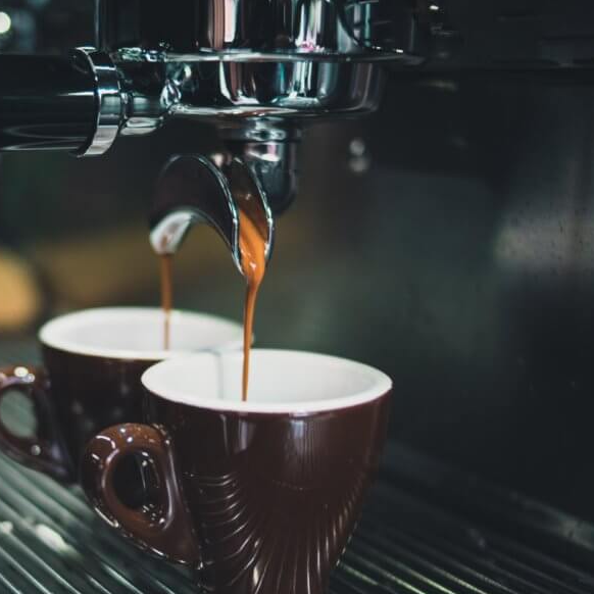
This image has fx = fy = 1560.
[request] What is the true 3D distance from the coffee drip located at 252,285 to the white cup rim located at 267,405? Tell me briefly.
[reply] Straight line: 1.6 inches.
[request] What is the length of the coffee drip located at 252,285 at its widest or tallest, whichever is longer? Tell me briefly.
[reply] Best guess, 2.0 inches.
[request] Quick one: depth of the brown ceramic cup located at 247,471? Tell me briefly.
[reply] It's about 16.0 inches away.
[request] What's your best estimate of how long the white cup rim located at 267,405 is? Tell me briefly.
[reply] 2.7 inches, roughly.
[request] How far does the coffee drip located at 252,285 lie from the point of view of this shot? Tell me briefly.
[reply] The depth is 16.8 inches.
